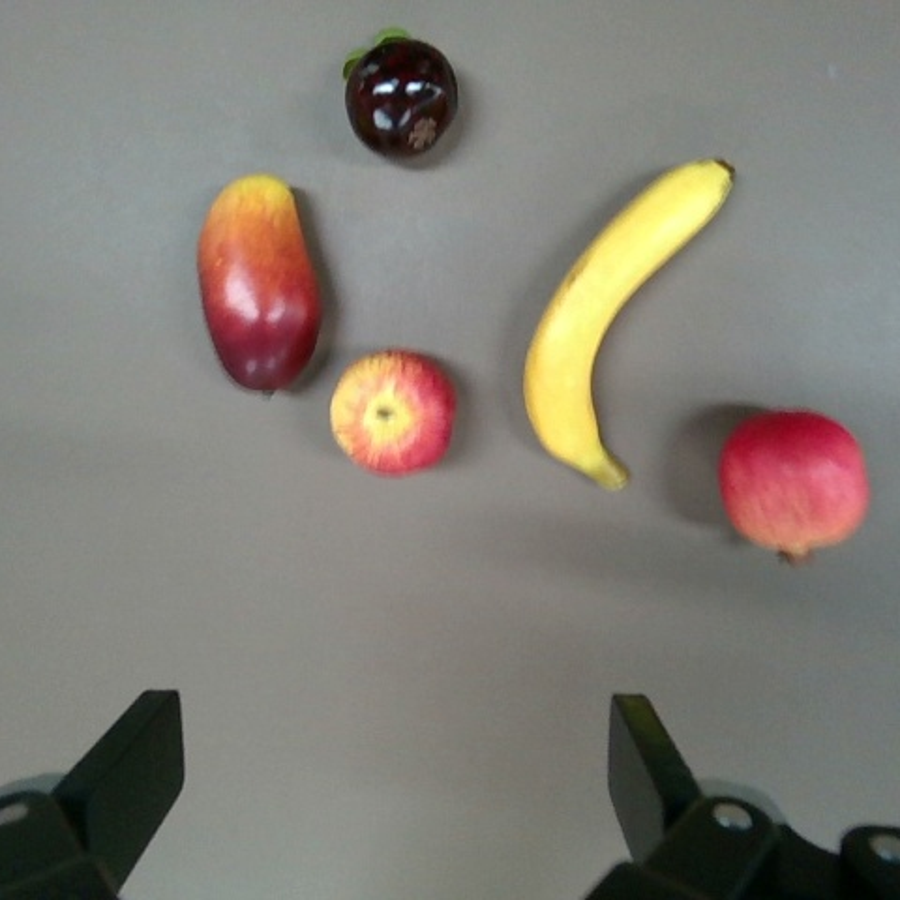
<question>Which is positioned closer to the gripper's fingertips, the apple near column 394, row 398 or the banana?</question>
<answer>The apple.</answer>
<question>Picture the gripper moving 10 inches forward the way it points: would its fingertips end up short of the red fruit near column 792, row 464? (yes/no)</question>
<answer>No.</answer>
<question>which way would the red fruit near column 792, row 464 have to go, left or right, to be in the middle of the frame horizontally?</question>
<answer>Left.</answer>
